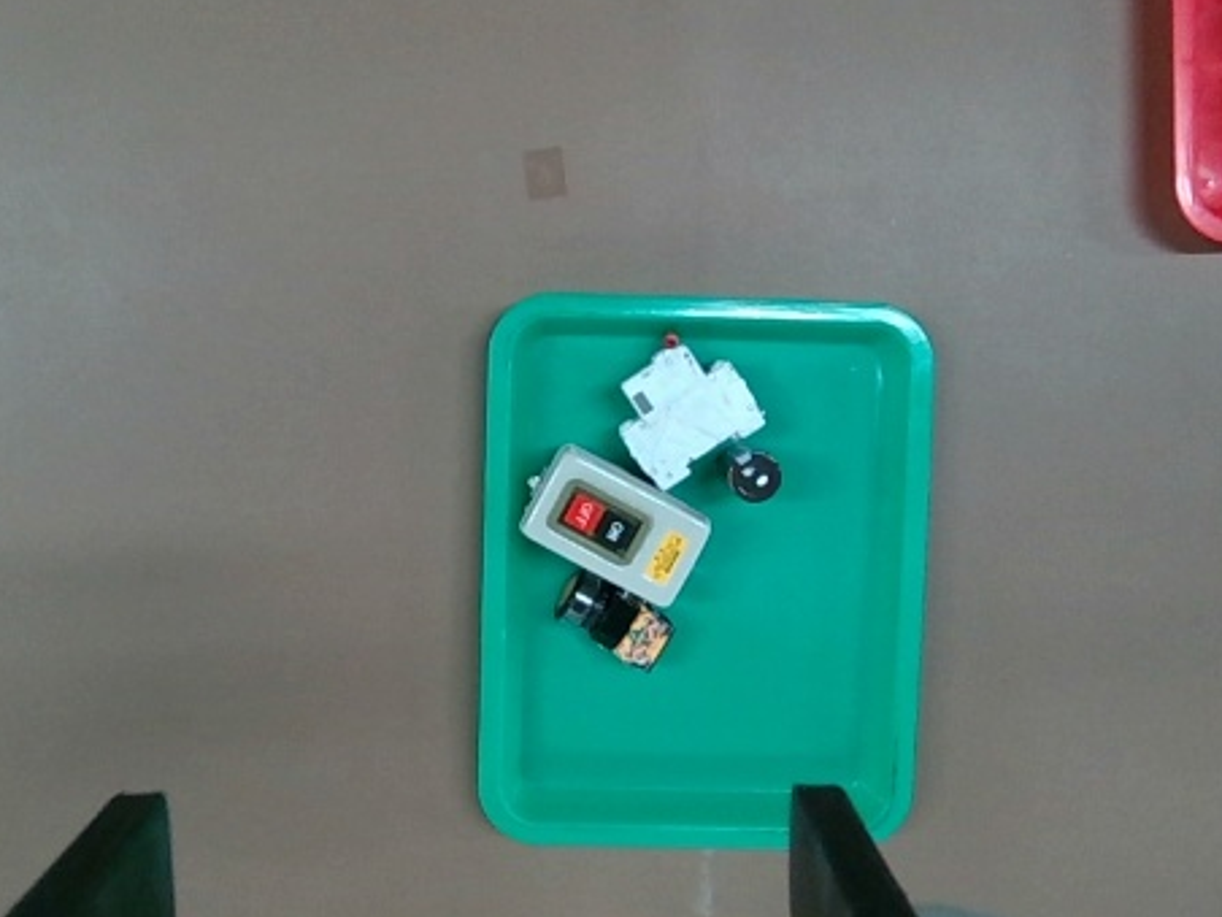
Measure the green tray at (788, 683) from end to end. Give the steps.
Real span ≈ 32.7 cm
Edge pixels: (696, 844), (712, 301)
Span in the image = √((712 − 696)² + (844 − 301)²) = 543 px
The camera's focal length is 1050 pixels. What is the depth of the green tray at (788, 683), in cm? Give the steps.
Distance from the camera = focal length × real span / span in the image = 1050 × 32.7 / 543 = 63.2 cm
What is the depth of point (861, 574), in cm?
64.7
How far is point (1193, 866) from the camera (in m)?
0.666
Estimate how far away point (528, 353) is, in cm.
62.8
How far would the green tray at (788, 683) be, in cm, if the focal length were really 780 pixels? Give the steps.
Distance from the camera = focal length × real span / span in the image = 780 × 32.7 / 543 = 47.0 cm
